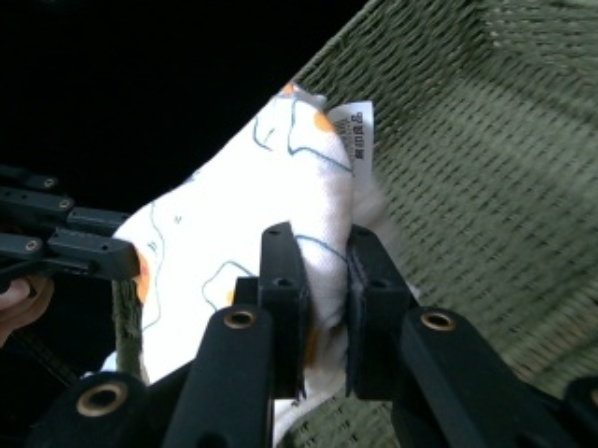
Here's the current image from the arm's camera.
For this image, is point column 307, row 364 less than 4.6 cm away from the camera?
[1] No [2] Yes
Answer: [1]
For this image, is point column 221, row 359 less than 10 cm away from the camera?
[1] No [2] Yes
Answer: [2]
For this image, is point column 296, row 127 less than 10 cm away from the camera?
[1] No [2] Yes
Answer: [1]
